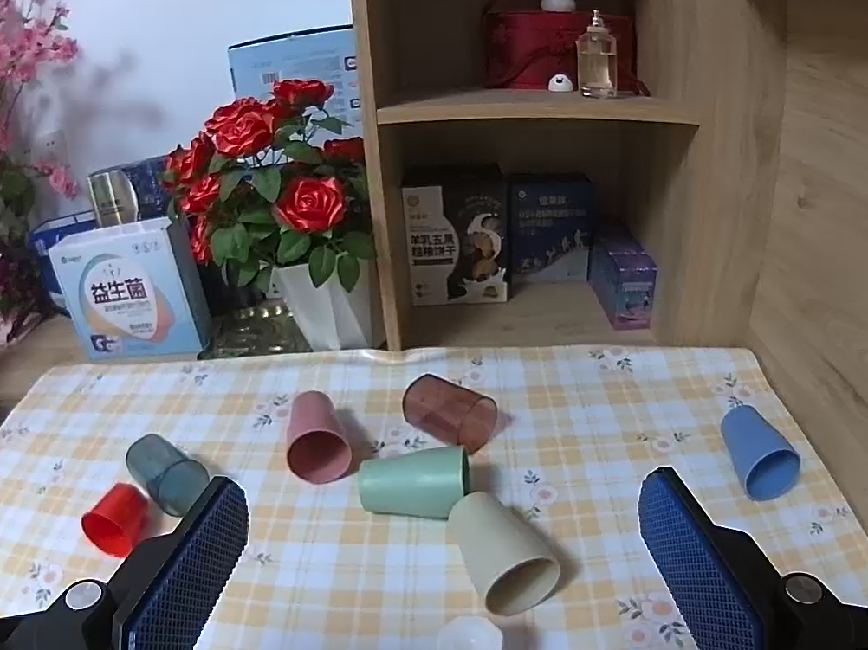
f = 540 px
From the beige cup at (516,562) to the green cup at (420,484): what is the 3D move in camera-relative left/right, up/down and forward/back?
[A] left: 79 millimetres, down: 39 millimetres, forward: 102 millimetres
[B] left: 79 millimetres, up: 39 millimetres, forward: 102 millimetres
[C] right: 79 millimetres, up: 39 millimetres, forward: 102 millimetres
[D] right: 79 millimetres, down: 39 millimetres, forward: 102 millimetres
B
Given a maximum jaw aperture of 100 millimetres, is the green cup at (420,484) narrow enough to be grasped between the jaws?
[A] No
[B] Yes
B
